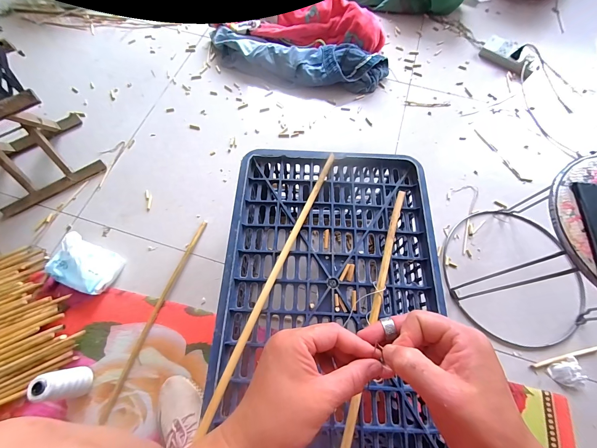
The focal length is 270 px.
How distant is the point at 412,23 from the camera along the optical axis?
3.599 ft

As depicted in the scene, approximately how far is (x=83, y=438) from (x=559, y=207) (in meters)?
0.69

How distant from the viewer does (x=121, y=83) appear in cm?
94.2

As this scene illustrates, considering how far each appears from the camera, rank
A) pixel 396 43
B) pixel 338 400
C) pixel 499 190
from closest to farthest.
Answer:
pixel 338 400
pixel 499 190
pixel 396 43

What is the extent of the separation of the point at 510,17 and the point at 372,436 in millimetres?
1583

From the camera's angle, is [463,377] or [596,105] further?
[596,105]

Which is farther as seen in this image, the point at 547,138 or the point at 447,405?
the point at 547,138

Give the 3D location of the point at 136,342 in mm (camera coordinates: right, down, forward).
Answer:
(-367, 269, 616)

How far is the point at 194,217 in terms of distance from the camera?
0.76m

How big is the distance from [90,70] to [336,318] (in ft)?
3.90

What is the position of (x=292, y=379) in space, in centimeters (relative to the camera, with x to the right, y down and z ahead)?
(-0.5, 11.2, 19.6)

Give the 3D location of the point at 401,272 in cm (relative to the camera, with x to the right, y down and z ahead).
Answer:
(16.0, 7.6, 42.2)

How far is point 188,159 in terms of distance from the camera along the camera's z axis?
0.82m

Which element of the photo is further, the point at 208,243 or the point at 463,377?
the point at 208,243

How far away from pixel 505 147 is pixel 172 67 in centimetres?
117.4

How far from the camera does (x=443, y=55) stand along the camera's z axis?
102.7 cm

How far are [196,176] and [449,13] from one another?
1.21 m

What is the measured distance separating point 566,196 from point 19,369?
1.07 metres

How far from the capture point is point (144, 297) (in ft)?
2.15

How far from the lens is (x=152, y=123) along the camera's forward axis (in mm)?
881

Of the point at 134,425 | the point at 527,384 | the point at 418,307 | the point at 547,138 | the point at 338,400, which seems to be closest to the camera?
the point at 338,400

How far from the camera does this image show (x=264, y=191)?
47.8 centimetres

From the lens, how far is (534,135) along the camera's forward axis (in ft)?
2.95
